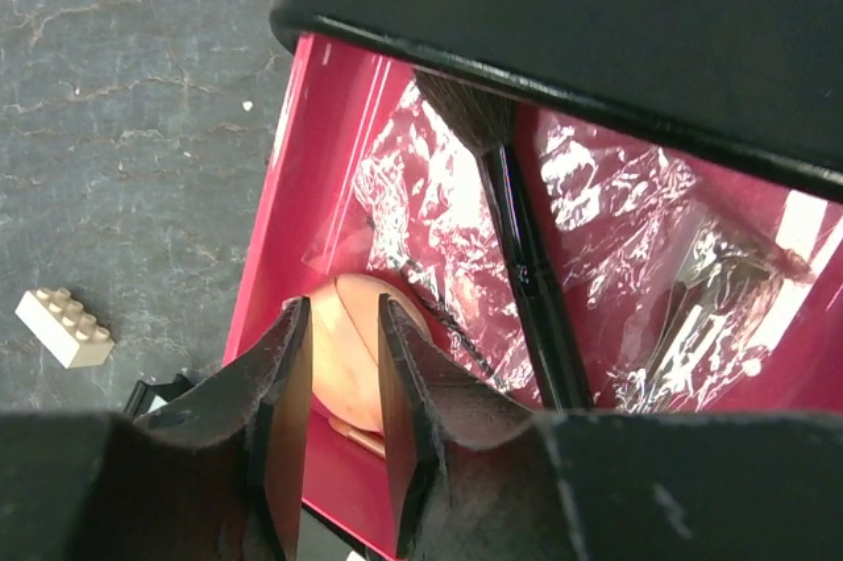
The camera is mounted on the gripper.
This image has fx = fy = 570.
how far do the fingers have to go forward to get to the black brush @ x=478, y=112
Roughly is fine. Don't use digits.

six centimetres

Align with the black brush @ x=478, y=112: left or right?

right

